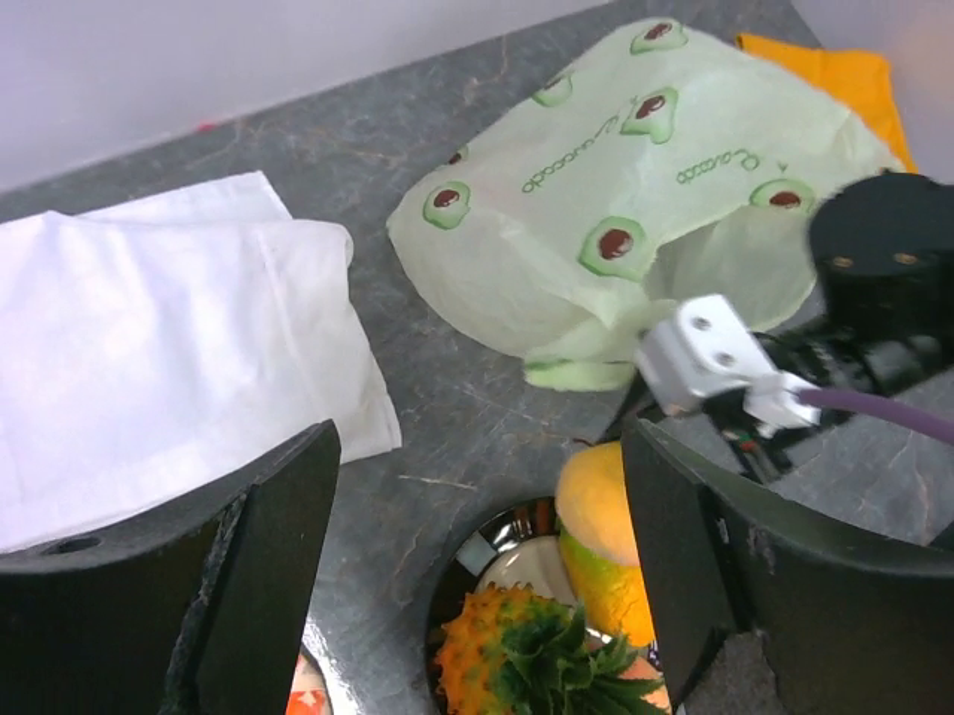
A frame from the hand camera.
* **left or right the pineapple at pixel 515,656:** Right.
